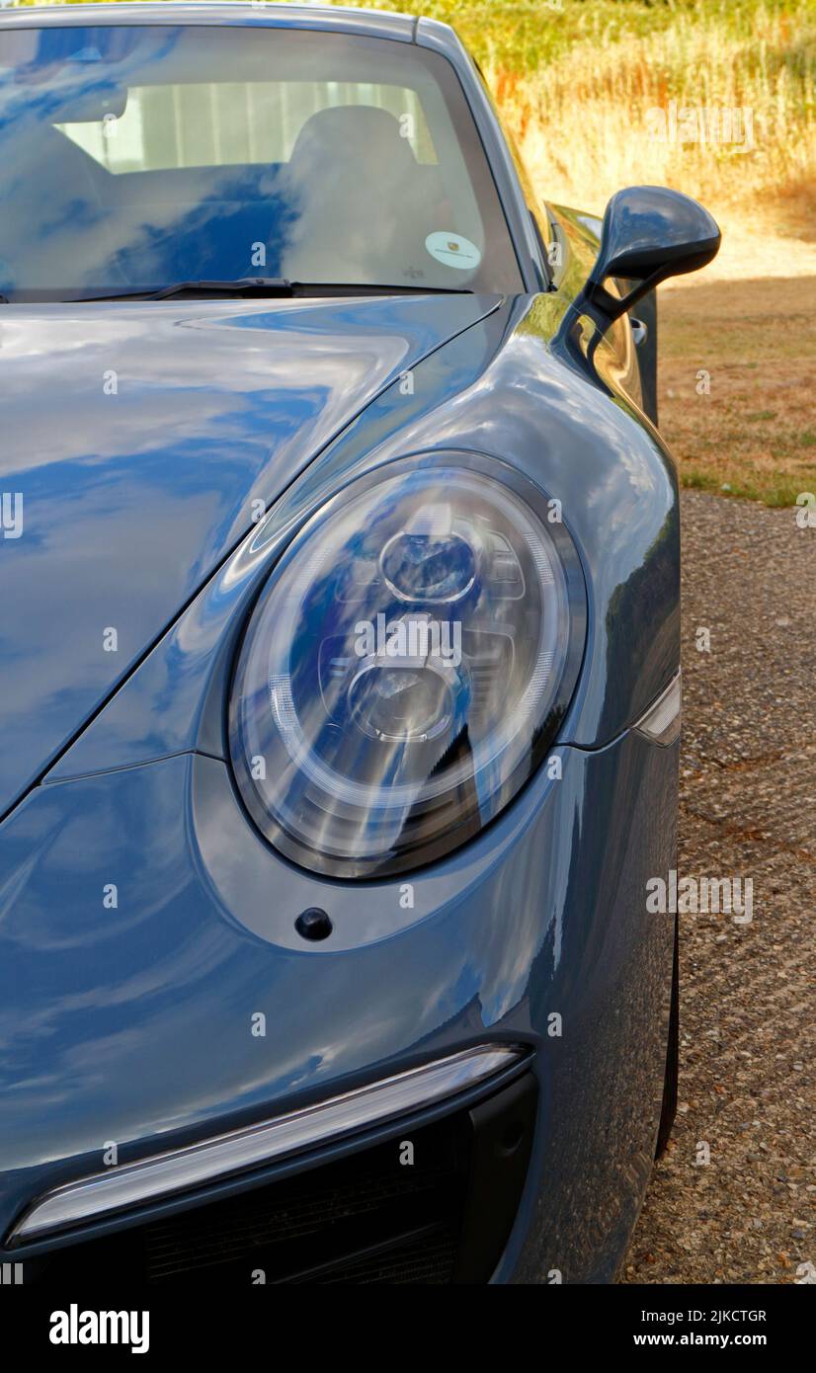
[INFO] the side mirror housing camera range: 223 cm
